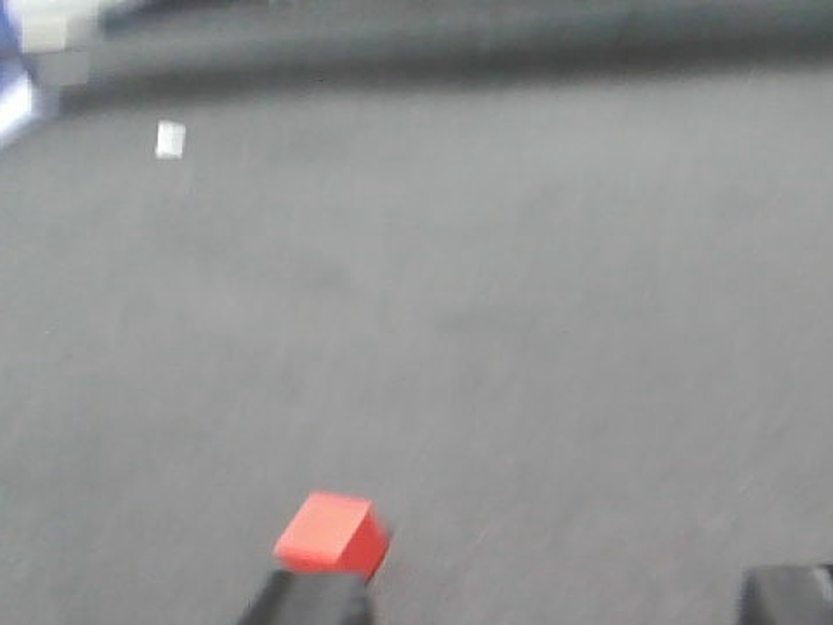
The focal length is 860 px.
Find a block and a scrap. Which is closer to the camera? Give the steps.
Block: at (332, 533), depth ≈ 41.9 cm
Scrap: at (169, 139), depth ≈ 94.9 cm
Depths: 41.9 < 94.9
Answer: block
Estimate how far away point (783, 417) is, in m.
0.486
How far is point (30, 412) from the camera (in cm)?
58.7
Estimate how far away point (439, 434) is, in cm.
51.7
